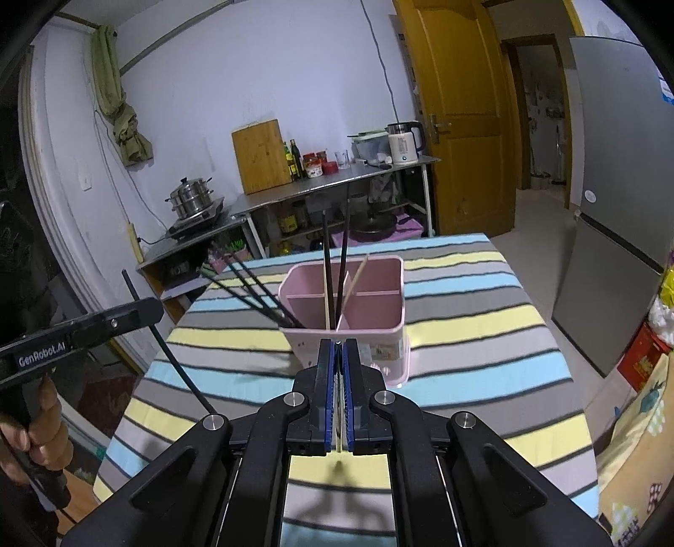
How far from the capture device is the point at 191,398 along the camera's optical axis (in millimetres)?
360

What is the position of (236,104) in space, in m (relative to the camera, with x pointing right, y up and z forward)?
(-0.629, 1.139, 1.284)

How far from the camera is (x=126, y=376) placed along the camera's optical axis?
4.246 feet

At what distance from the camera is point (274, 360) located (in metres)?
0.398

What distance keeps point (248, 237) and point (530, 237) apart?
6.952 ft

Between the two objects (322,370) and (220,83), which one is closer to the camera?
(322,370)

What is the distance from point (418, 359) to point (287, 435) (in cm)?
30.8

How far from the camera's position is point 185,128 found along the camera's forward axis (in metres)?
1.268

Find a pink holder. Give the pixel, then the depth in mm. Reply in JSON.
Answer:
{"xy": [392, 295], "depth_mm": 285}

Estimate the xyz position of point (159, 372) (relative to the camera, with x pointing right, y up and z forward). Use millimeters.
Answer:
(-360, -184, 418)

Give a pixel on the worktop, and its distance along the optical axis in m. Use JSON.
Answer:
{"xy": [464, 295], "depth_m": 0.407}

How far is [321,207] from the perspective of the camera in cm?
163.5

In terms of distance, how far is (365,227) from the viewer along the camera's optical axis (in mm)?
1492

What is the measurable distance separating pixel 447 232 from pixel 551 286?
2.740 feet

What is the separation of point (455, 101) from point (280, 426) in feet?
5.912

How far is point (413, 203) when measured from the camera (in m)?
1.623

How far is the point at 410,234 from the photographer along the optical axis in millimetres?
1475

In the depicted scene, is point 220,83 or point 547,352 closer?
point 547,352

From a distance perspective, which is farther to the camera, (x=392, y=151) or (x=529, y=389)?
(x=392, y=151)

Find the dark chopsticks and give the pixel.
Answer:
(257, 295)
